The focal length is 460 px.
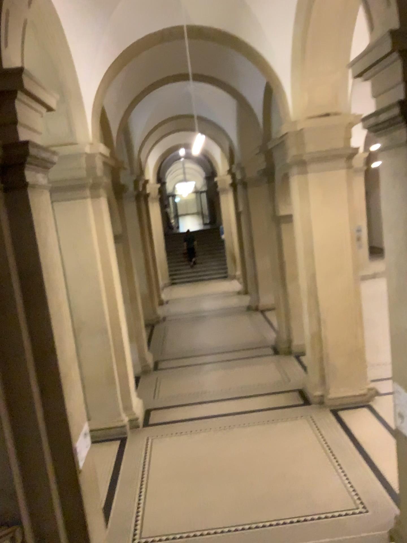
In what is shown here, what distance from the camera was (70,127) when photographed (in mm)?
4387

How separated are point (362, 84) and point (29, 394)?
3695 millimetres

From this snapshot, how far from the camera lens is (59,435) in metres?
3.71

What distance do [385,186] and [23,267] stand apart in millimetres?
3007

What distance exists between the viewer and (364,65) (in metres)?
3.82

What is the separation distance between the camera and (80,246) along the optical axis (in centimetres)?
442

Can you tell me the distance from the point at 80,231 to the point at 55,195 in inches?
22.6

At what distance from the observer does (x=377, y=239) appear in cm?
414

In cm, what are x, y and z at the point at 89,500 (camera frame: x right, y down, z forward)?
(-100, 200, 395)

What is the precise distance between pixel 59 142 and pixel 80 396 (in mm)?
2298

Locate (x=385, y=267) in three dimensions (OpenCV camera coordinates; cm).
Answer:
(157, -2, 394)

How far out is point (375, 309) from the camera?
4.44m

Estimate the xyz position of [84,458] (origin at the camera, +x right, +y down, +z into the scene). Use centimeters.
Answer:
(-103, 162, 391)

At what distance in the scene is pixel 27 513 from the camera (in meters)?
3.55

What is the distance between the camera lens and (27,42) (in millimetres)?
3586

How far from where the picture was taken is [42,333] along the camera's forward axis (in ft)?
11.7
